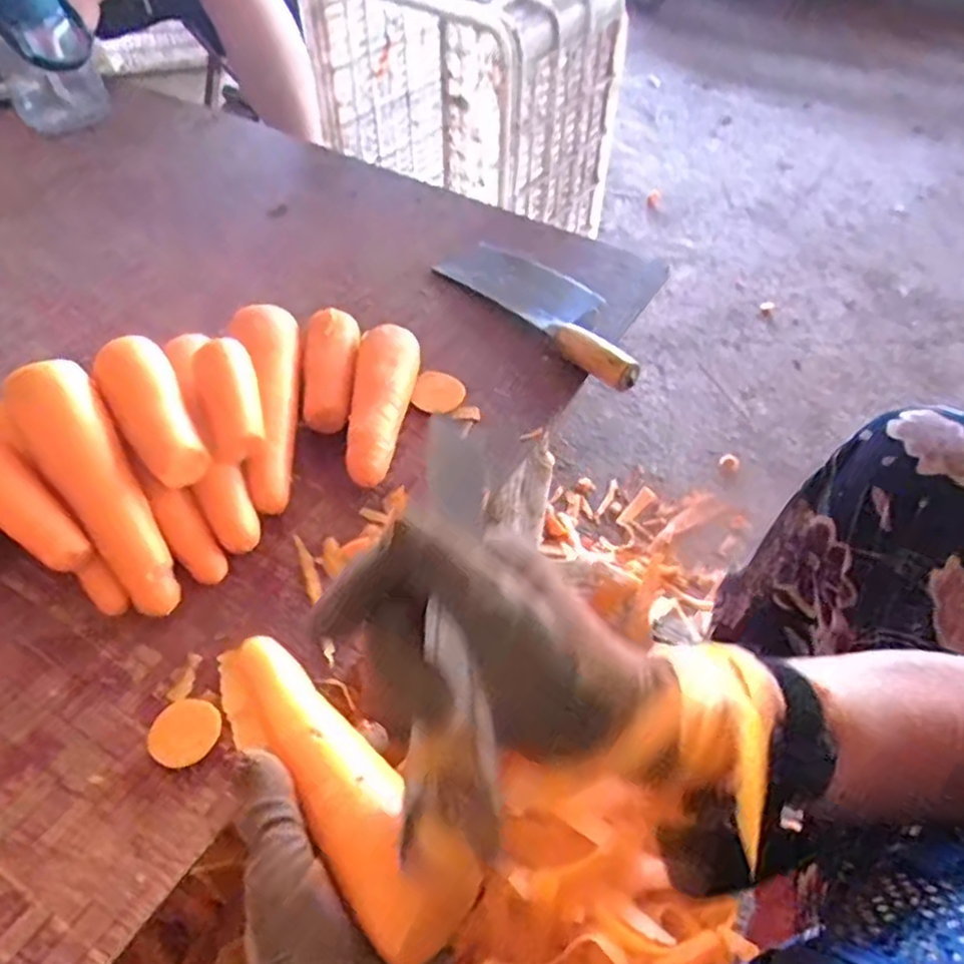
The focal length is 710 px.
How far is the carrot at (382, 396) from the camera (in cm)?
61.1
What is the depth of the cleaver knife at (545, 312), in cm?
70.6
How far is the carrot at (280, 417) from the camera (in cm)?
59.1
